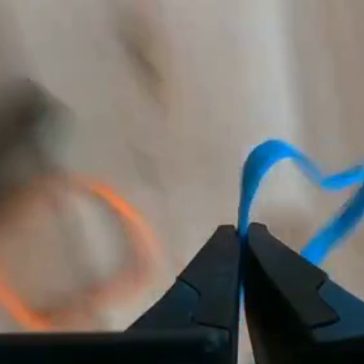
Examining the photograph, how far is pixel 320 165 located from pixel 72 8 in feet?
0.342

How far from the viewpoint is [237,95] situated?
0.150m

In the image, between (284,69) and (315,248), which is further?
(315,248)

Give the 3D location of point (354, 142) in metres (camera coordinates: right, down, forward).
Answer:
(0.066, -0.015, 0.157)

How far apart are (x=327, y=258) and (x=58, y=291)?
10.7 cm

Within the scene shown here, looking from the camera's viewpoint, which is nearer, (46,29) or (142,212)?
(46,29)

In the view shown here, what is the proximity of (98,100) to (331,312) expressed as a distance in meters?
0.110

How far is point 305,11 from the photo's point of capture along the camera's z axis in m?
0.143

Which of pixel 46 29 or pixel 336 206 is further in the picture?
pixel 336 206

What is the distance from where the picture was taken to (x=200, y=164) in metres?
0.156

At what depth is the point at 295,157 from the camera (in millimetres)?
158

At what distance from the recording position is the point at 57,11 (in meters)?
0.138

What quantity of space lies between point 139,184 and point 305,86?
70 millimetres

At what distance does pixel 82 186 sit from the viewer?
15.5cm

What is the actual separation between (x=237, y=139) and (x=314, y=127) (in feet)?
0.096

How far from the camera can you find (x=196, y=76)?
147 mm

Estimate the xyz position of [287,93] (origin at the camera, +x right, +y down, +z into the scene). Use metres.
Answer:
(0.039, -0.032, 0.150)

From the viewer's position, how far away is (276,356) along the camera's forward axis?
7.2 centimetres

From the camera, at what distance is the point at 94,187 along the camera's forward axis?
156 millimetres

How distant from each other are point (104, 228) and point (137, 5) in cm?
8.0

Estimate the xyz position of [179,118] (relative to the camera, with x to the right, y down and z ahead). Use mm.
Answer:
(0, -23, 151)
